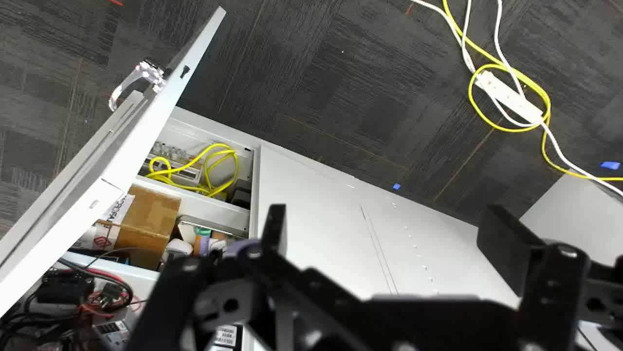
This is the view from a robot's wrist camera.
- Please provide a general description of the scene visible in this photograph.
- The photograph shows a white storage unit standing open on a dark, patterned floor, with a cardboard box, cables and assorted items inside. White and yellow cables lie on the floor beyond it. Parts of a black gripper appear, out of focus, along the lower edge of the view.
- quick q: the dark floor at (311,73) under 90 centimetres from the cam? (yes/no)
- No
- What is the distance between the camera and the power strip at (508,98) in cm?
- 153 centimetres
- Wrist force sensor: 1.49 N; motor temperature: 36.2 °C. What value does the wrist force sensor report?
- The wrist force sensor reports 1.49 N.
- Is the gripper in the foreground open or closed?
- It is open.
